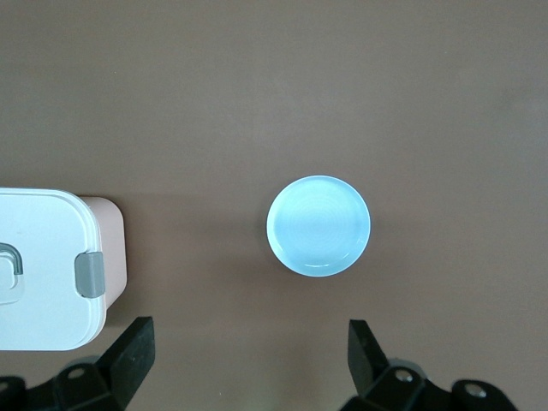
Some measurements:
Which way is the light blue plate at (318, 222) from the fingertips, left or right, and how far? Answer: 9.3 centimeters right.
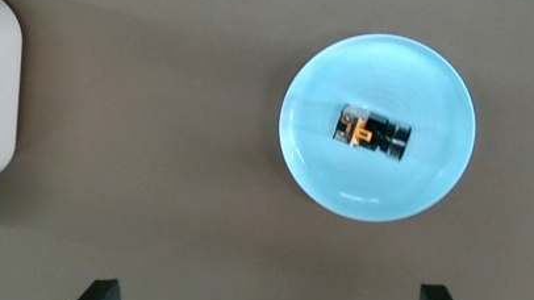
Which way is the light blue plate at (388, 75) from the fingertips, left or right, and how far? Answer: 8.9 centimeters right.
